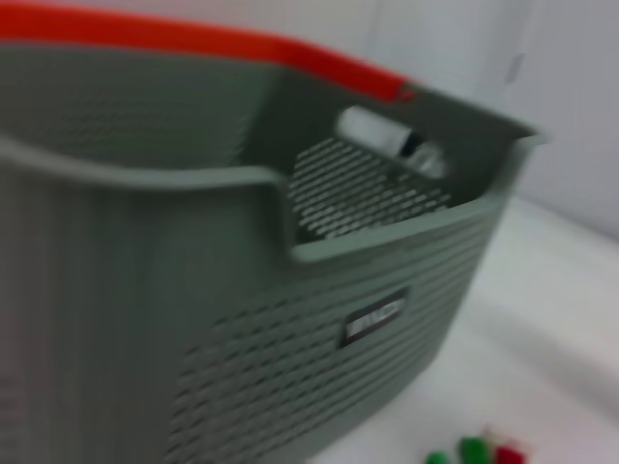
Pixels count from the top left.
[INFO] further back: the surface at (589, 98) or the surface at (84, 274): The surface at (589, 98)
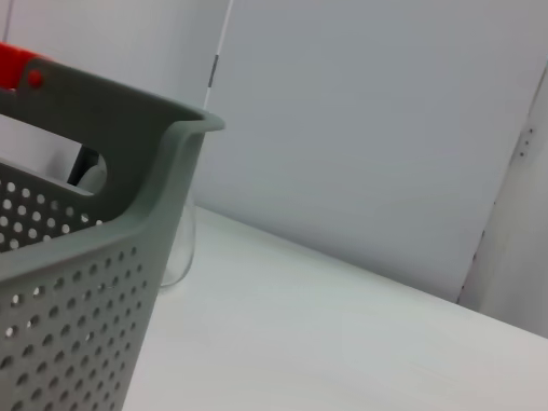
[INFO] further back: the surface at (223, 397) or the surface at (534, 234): The surface at (534, 234)
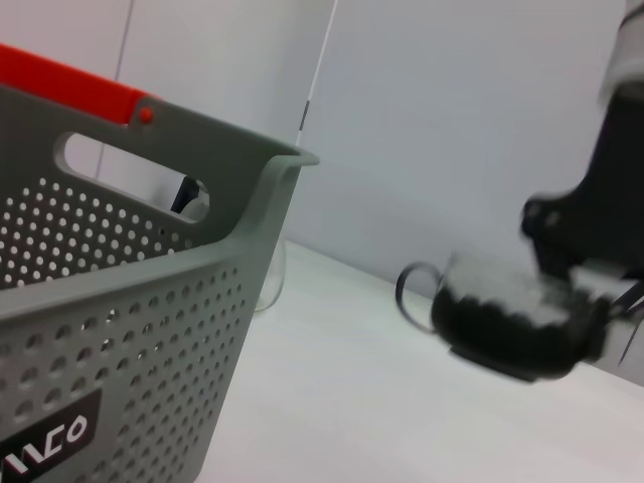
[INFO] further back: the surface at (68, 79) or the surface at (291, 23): The surface at (291, 23)
